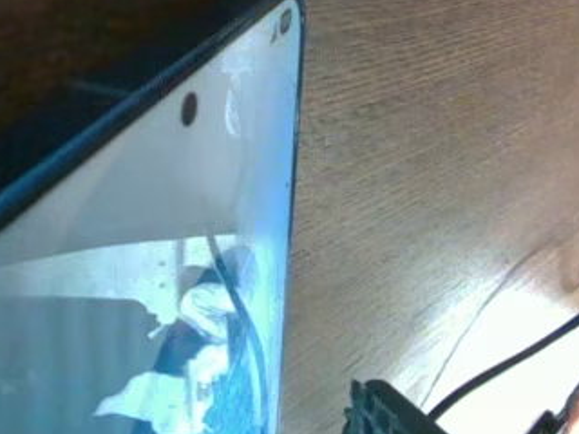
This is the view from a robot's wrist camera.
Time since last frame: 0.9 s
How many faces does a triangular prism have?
A triangular prism has five faces.
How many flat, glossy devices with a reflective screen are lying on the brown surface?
There is one glossy device on the surface.
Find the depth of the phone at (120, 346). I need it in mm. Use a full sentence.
The range from the camera to the phone at (120, 346) is 72 mm.
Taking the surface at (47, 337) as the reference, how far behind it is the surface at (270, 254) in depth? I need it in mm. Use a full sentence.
Compared with the surface at (47, 337), the surface at (270, 254) is farther from the lens by 38 mm.
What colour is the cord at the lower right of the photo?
Black
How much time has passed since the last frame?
0.9 s
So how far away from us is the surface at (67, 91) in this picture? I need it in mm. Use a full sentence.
The distance between the lens and the surface at (67, 91) is 68 mm.
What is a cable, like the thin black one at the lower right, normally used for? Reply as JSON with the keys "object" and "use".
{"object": "cable", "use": "carrying power or data"}
